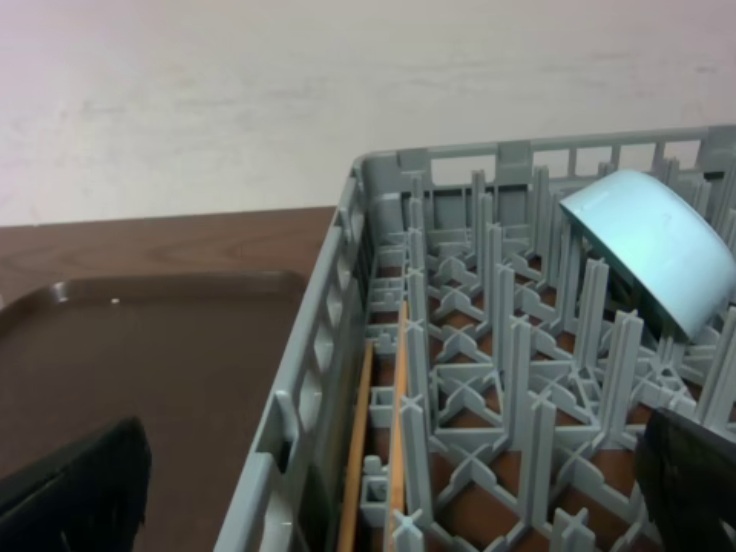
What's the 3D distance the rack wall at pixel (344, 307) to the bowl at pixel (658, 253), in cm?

Somewhere around 18.9 centimeters.

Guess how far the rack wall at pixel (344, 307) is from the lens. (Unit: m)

0.327 meters from the camera.

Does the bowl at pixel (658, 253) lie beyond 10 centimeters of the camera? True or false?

true

